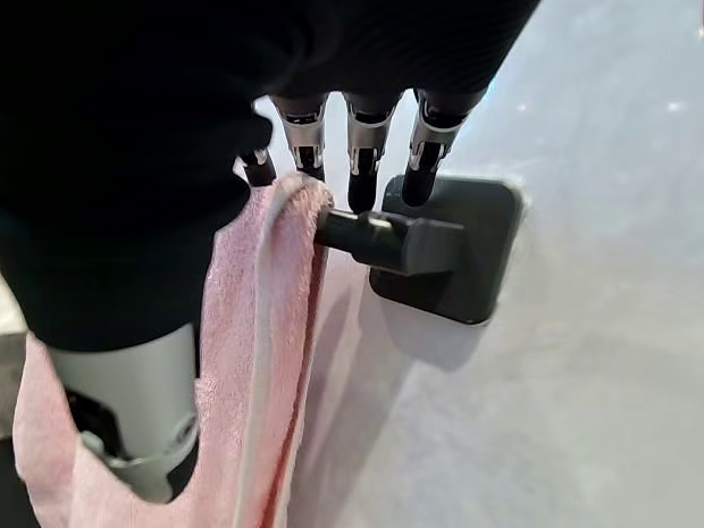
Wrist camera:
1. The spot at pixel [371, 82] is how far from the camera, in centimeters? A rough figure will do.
From the lens, the spot at pixel [371, 82] is about 9 cm away.
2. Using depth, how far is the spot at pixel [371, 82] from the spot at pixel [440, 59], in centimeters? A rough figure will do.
Measured point to point, the spot at pixel [371, 82] and the spot at pixel [440, 59] are 2 cm apart.
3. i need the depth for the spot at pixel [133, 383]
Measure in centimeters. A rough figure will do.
From the viewpoint of this photo, the spot at pixel [133, 383] is 6 cm away.
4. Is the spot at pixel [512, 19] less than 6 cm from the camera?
No.
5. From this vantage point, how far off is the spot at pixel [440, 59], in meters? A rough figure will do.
In this image, the depth of the spot at pixel [440, 59] is roughly 0.08 m.
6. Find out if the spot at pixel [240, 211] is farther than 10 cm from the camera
No.
